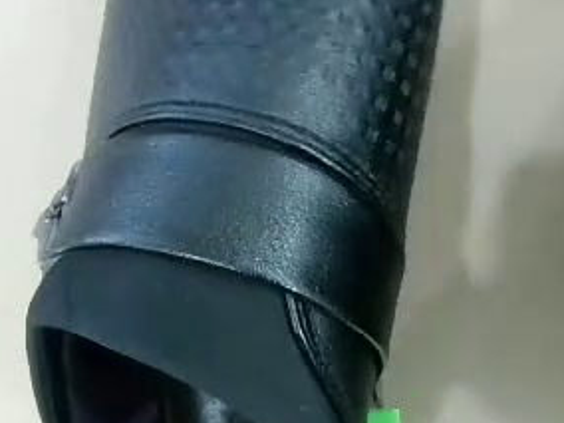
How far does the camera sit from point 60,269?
Roughly 120 mm
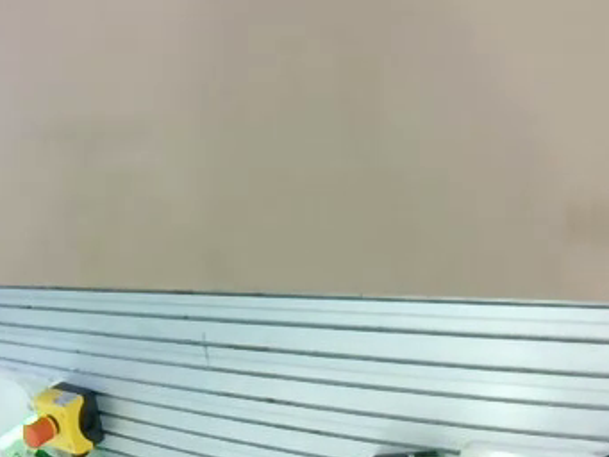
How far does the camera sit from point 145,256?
Roughly 529 mm
